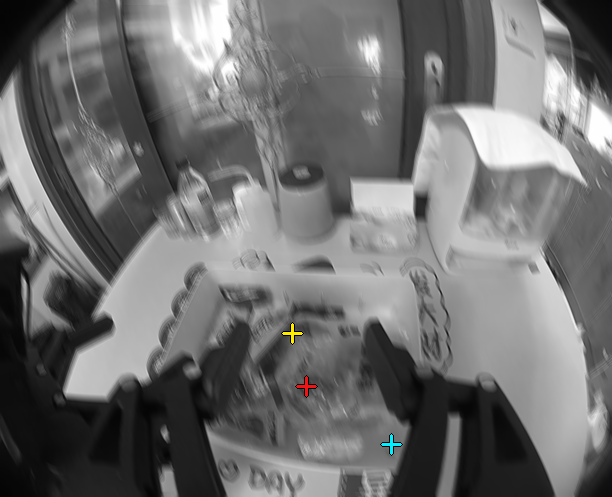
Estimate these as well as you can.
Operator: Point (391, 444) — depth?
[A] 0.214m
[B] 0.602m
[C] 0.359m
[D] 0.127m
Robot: A
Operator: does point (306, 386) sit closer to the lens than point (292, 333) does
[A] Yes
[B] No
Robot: A
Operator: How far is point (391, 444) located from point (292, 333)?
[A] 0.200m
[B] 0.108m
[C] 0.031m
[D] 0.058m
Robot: A
